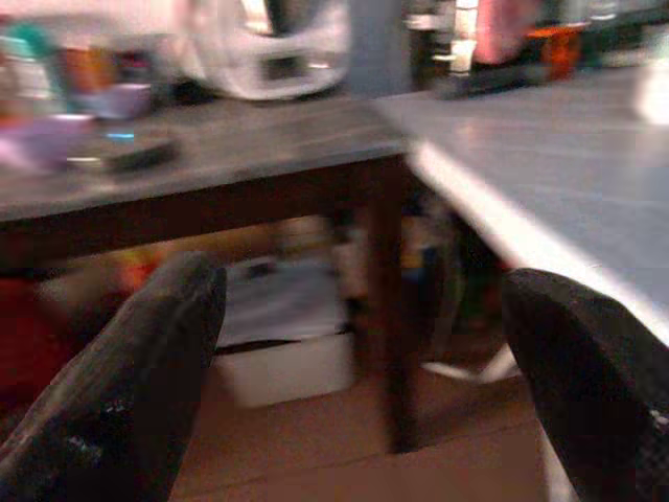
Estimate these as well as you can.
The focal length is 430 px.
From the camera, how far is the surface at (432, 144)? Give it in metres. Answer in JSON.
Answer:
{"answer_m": 0.535}
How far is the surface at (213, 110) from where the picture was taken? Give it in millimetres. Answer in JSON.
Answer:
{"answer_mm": 936}
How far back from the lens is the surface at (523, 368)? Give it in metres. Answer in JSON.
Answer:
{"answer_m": 0.094}
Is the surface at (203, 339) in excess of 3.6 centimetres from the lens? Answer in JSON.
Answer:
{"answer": true}
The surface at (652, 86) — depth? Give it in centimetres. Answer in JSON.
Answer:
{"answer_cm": 47.6}
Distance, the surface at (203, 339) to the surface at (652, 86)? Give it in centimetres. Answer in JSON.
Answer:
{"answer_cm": 58.5}
